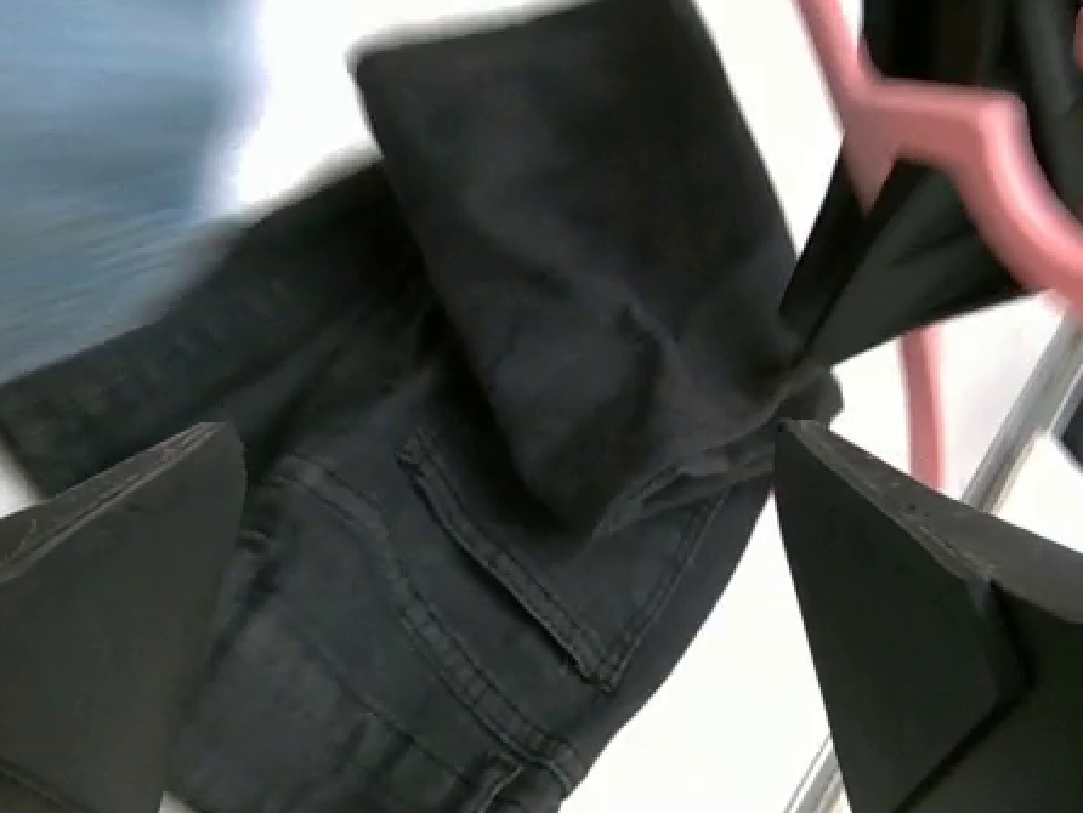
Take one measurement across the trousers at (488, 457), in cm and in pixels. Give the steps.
True size ≈ 22.0 cm
Endpoints: (270, 216), (674, 663)
Size in pixels = √((674 − 270)² + (663 − 216)²) = 603 px
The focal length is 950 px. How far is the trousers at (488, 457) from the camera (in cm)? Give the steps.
Depth = focal length × true size / size in pixels = 950 × 22.0 / 603 = 34.7 cm
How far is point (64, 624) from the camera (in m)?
0.094
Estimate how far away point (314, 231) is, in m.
0.348
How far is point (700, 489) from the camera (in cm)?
35.4
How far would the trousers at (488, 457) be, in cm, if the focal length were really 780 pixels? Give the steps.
Depth = focal length × true size / size in pixels = 780 × 22.0 / 603 = 28.5 cm
